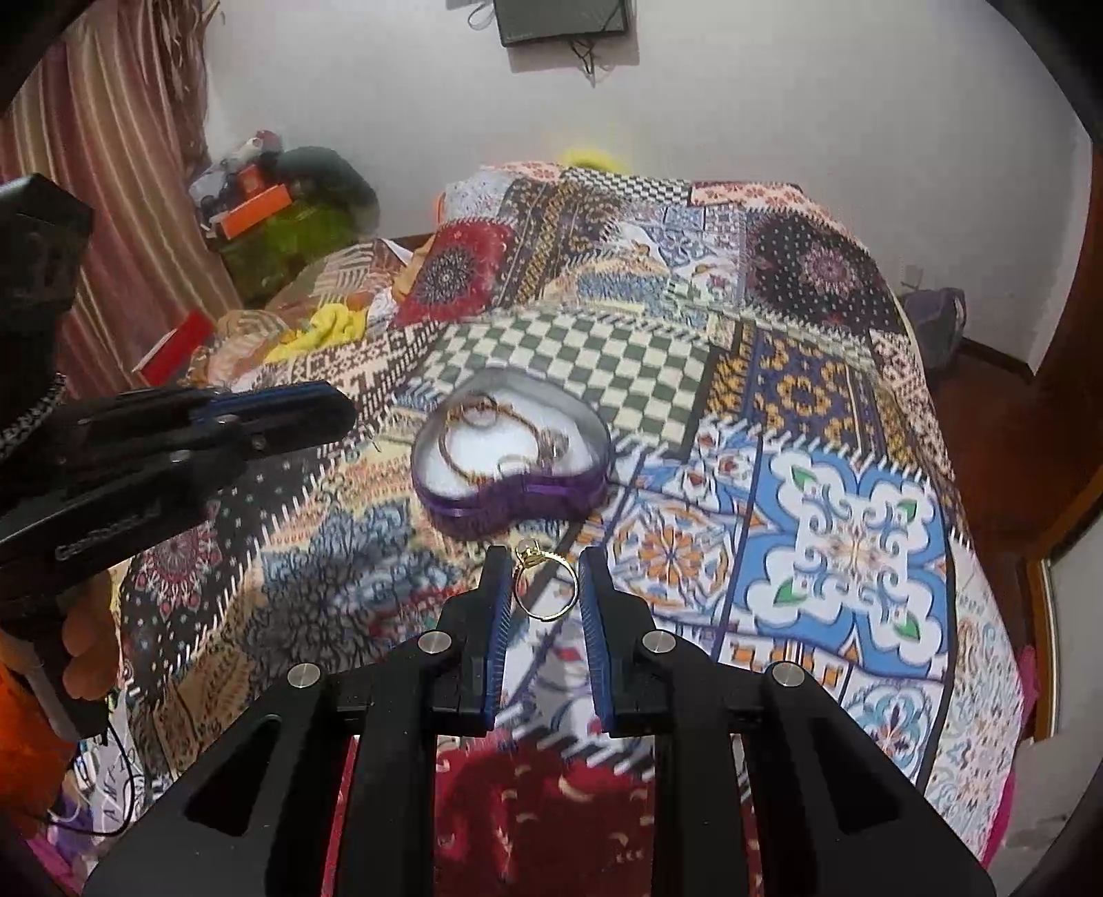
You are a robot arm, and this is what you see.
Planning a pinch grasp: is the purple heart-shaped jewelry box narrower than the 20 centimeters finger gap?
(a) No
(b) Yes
b

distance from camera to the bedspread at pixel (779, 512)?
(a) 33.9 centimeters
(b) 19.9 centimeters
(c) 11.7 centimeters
b

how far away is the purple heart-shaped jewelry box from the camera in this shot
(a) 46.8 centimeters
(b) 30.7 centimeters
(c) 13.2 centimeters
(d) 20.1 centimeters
d

